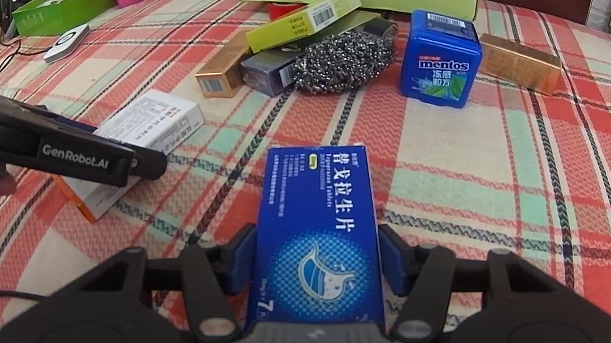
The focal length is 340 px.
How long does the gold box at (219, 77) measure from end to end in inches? 2.2
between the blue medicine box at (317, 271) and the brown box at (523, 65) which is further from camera brown box
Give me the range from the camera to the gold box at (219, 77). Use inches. 10.1
